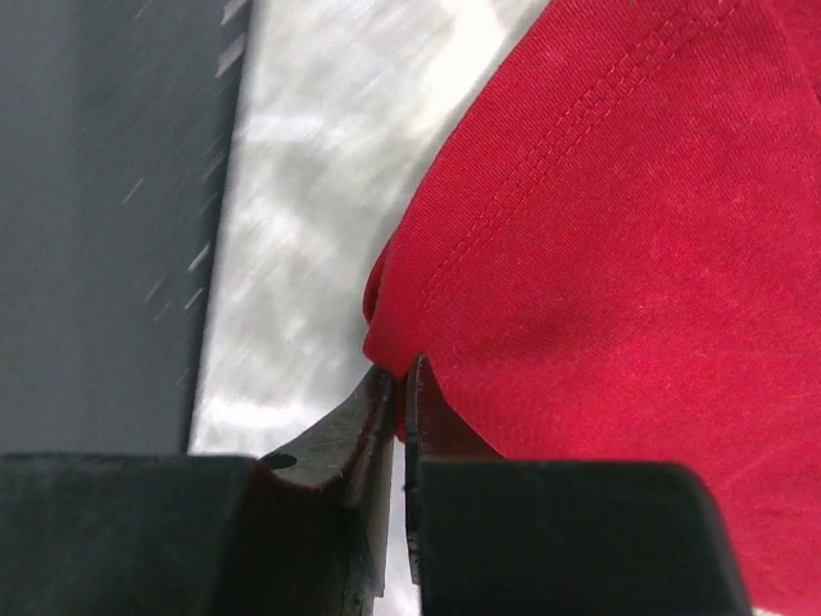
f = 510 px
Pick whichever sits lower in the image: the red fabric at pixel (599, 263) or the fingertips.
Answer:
The fingertips are lower in the image.
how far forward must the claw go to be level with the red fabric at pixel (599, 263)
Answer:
1.4cm from the fingertips.
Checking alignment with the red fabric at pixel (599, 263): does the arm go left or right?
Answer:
It's right for the red fabric at pixel (599, 263).
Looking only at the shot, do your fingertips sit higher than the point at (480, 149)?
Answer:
No.
